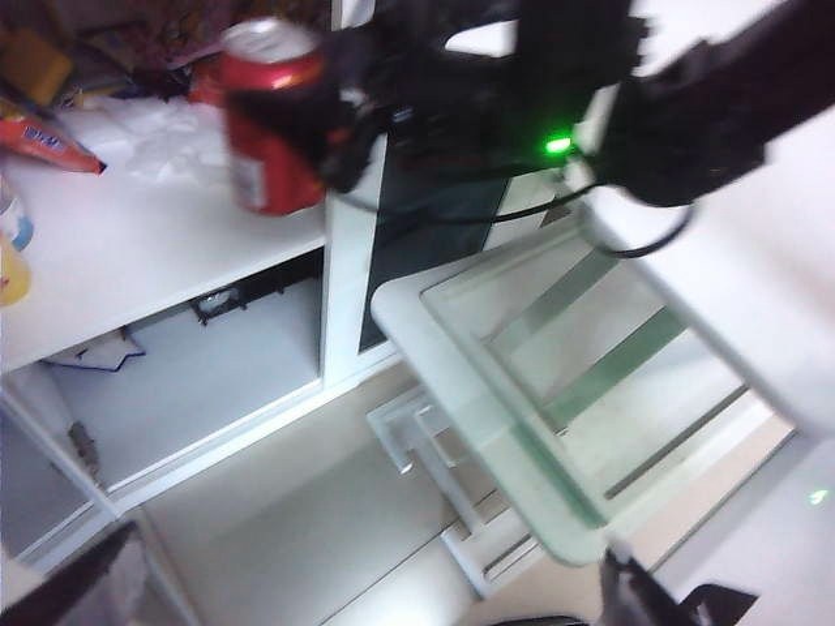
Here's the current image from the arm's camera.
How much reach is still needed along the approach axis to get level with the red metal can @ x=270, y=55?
27.0 cm.
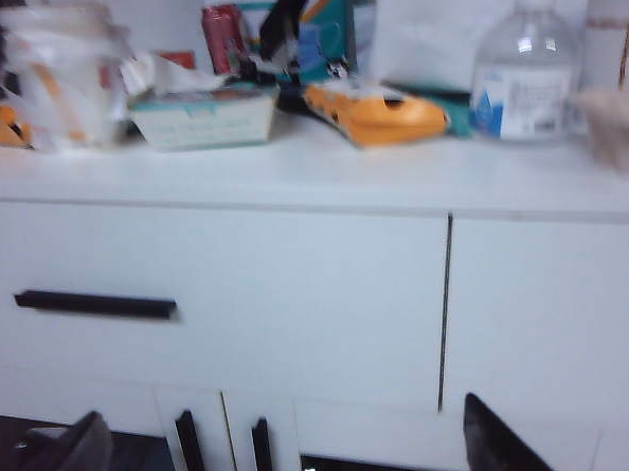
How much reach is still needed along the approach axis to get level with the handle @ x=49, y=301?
25.0 cm.
